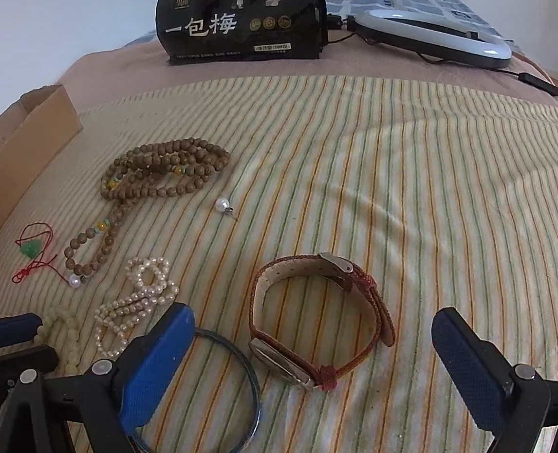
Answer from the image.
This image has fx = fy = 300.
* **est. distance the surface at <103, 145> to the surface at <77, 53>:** 556 mm
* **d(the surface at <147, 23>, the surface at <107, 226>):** 878 mm
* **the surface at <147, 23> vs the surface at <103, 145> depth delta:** 456 mm
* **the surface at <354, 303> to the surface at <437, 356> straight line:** 47 mm
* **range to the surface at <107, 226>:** 187 mm
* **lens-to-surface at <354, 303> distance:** 133 mm
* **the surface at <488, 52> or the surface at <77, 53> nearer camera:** the surface at <488, 52>
